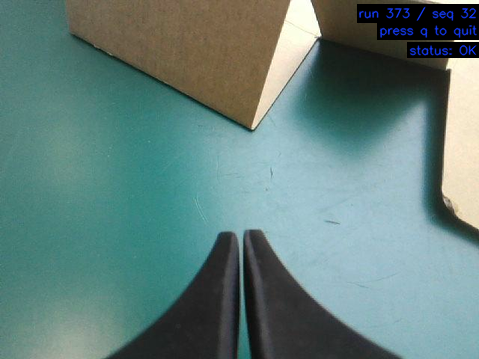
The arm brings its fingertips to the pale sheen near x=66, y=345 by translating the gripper 9.7 centimeters to the left, 10.1 centimeters down and 6.0 centimeters forward.
